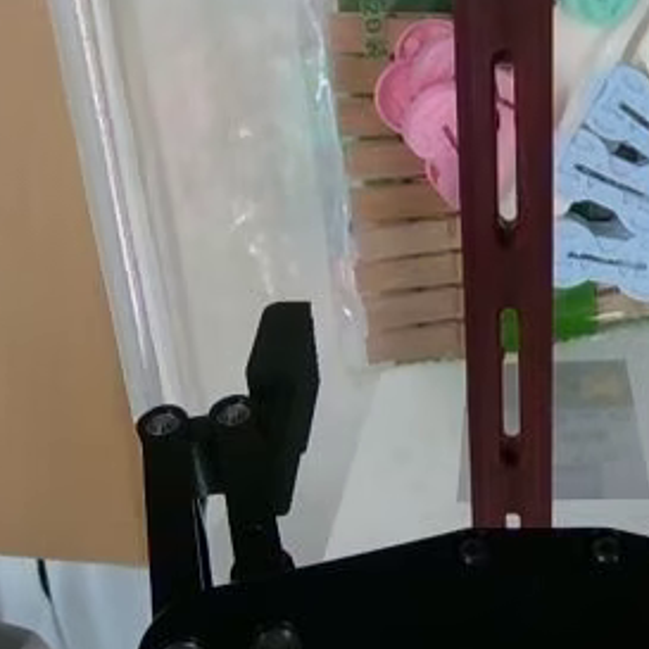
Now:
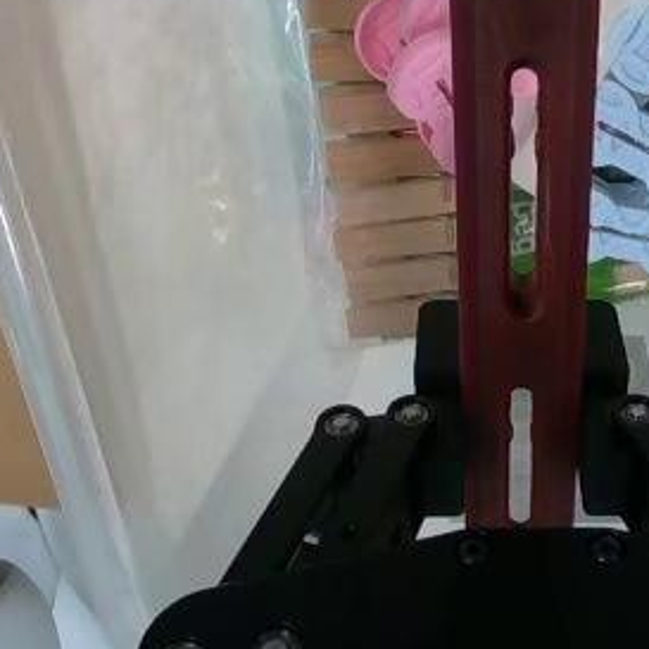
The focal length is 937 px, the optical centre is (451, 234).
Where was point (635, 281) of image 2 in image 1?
[615, 311]
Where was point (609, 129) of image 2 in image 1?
[586, 170]
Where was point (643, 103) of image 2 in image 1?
[613, 149]
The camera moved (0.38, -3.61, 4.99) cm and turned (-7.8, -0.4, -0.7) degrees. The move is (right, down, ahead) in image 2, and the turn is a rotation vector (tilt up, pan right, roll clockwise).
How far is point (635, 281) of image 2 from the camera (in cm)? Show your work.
Match in image 1: (615, 311)
Lens distortion: small
Without the rotation = (615, 311) rotated by (7.8, 0.4, 0.7) degrees = (621, 185)
Disparity in y = 185 - 281 = -96 px
Pixels from centre = 185 - 234 = -49 px
Depth = (focal length * move down - pixels from centre * move ahead) / disparity = (937 * (-3.61) - (-49) * 4.99) / (-96) = (-3382.57 - (-244.51)) / (-96) = -3138.06 / (-96) = 32.7 cm
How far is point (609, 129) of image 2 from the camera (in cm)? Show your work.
Match in image 1: (586, 170)
Lens distortion: small
Without the rotation = (586, 170) rotated by (7.8, 0.4, 0.7) degrees = (597, 41)
Disparity in y = 41 - 129 = -88 px
Pixels from centre = 41 - 234 = -193 px
Depth = (focal length * move down - pixels from centre * move ahead) / disparity = (937 * (-3.61) - (-193) * 4.99) / (-88) = (-3382.57 - (-963.07)) / (-88) = -2419.5 / (-88) = 27.5 cm
